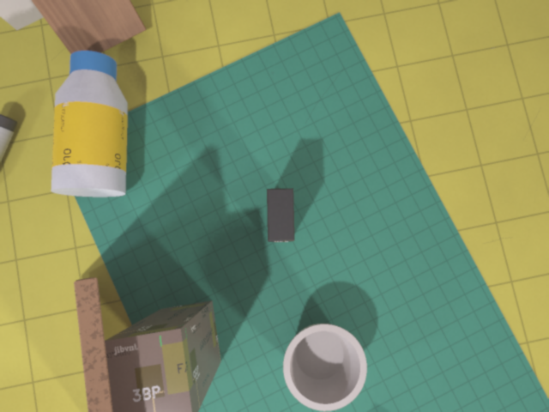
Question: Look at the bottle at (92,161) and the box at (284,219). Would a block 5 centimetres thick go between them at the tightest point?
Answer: yes

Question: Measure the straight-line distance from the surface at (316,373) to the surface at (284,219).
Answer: ~12 centimetres

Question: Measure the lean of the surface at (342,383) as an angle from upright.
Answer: ~11°

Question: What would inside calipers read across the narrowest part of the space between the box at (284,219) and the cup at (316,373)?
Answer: ~5 centimetres

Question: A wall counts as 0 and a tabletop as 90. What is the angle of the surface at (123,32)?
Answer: ~40°

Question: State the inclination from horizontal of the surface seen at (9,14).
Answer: ~90°

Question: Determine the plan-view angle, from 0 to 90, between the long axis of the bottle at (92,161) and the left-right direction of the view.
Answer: ~89°

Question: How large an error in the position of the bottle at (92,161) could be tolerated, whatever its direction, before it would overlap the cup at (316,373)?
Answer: ~15 centimetres

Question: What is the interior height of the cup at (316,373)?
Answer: ~3 centimetres

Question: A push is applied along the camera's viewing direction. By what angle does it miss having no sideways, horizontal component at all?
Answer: ~6°

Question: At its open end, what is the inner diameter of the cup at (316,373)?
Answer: ~4 centimetres

